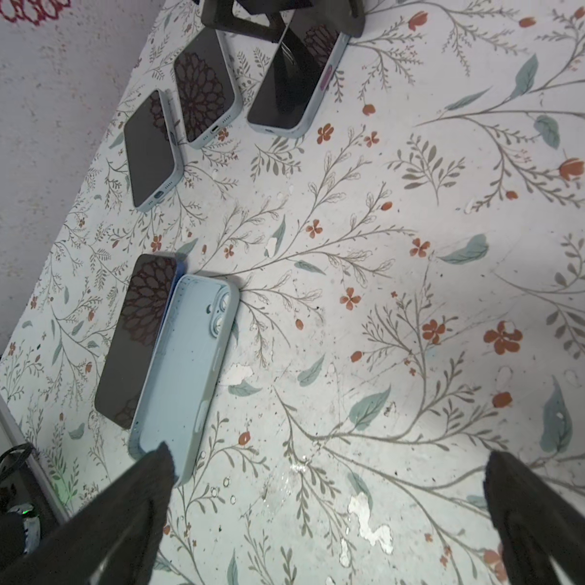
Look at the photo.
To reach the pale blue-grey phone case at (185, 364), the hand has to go left.
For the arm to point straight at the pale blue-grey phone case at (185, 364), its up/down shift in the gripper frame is 9.4 cm down.
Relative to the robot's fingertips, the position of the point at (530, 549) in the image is lower.
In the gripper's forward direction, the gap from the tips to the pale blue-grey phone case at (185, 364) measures 15.8 cm.
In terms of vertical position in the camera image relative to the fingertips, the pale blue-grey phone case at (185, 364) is further up.
